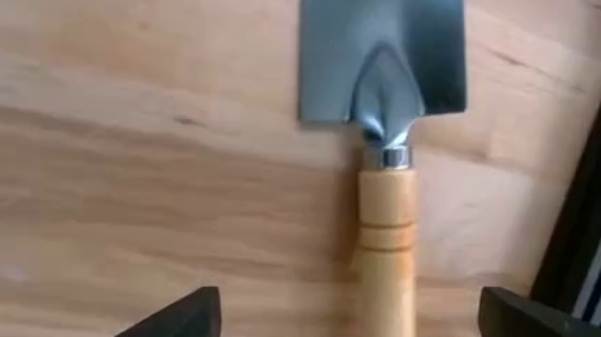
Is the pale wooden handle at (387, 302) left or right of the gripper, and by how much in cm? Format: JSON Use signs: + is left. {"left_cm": -1.1}
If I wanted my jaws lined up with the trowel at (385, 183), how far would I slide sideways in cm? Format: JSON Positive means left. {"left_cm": -0.9}
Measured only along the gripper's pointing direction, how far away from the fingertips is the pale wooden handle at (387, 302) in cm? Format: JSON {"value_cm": 2.5}
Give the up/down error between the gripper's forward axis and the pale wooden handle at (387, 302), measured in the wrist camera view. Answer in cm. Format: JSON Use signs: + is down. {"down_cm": 1.5}
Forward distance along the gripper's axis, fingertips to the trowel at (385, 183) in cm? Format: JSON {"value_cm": 3.0}
